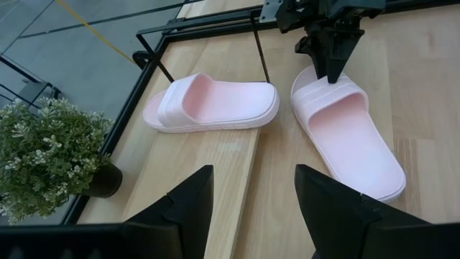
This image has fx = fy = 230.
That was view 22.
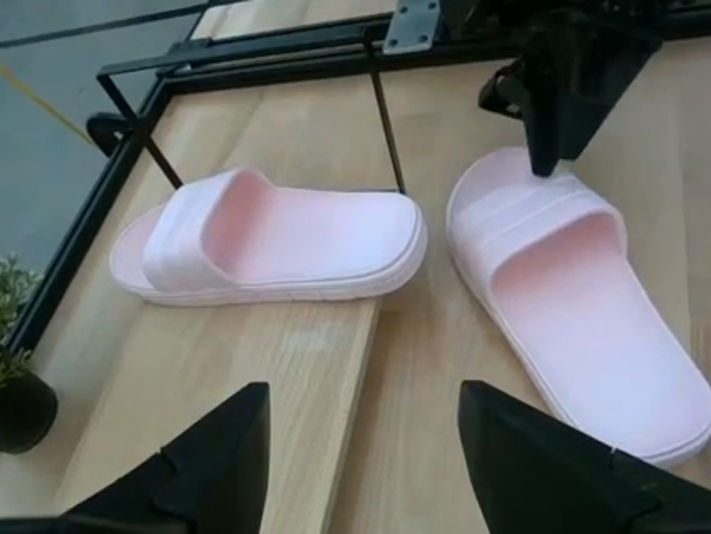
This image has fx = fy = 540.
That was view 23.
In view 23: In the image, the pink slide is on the right.
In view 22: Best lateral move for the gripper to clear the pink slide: left.
